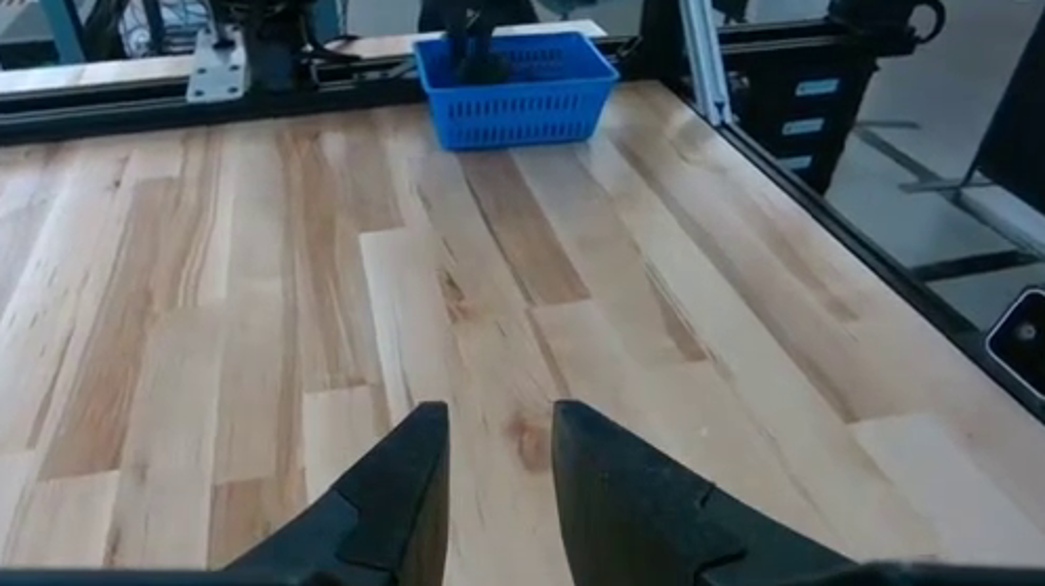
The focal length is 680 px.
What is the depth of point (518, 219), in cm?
47.8
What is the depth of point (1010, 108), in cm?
180.9
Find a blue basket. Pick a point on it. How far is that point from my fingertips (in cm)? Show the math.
Where the fingertips would meet: pixel (509, 436), depth ≈ 11.0 cm
Blue basket: pixel (533, 110), depth ≈ 53.4 cm
Forward = object depth − fingertip depth = 53.4 − 11.0 = 42.4 cm
Right of the fingertips ≈ 5.8 cm
Down from the fingertips ≈ -18.2 cm
Distance = √(forward² + right² + down²) = √(42.4² + 5.8² + (-18.2)²) = 46.5 cm
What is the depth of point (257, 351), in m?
0.383
